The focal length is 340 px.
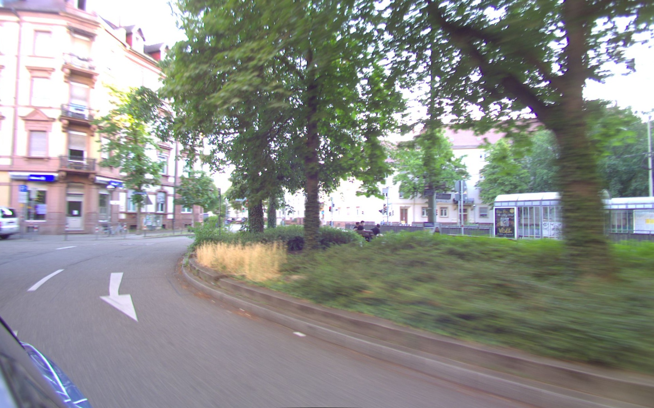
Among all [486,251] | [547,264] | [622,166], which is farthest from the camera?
[622,166]

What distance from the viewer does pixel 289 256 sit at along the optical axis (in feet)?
34.7

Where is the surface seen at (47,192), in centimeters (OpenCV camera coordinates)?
(-2449, -86, 3035)

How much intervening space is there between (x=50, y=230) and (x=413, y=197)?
43282mm

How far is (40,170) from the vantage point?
2432cm

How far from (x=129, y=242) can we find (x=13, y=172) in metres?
11.8

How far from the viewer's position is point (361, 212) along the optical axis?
5563cm

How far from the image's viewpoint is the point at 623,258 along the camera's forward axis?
4.92 metres

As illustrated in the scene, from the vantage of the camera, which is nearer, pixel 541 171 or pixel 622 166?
pixel 622 166

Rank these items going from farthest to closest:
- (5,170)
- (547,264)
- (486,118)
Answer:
(5,170) → (486,118) → (547,264)

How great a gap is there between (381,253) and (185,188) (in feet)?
88.0

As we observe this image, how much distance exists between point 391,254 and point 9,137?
2947cm

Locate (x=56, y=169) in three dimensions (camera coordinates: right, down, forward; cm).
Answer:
(-1921, -239, 2462)

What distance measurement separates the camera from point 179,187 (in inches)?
1402

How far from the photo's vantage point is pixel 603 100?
5.37 m

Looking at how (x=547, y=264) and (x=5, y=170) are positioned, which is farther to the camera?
(x=5, y=170)

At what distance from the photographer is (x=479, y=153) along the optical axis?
55.7 m

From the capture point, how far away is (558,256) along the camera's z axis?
20.8ft

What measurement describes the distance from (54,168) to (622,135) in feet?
174

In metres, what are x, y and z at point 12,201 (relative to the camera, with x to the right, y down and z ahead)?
(-21.79, -0.10, 23.96)

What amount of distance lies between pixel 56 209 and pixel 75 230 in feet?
6.27

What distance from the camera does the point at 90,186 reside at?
2584cm

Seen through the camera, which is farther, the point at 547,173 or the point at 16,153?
the point at 547,173
